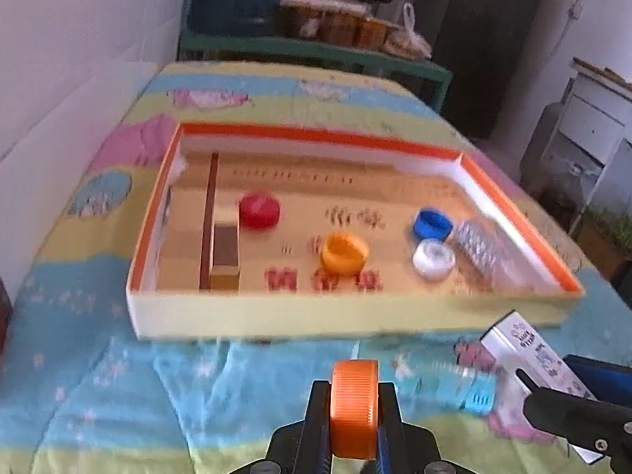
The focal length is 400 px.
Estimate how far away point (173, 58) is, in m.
0.778
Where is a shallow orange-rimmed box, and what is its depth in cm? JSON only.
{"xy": [300, 316], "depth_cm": 20.3}
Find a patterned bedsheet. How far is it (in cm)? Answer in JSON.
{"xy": [119, 429], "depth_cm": 14.9}
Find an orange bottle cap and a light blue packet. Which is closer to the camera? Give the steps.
Orange bottle cap: at (355, 408), depth: about 10.3 cm
Light blue packet: at (445, 387), depth: about 20.3 cm
Depths: 10.3 < 20.3
Closer to the camera: orange bottle cap
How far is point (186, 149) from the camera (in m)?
0.337
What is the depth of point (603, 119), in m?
1.174
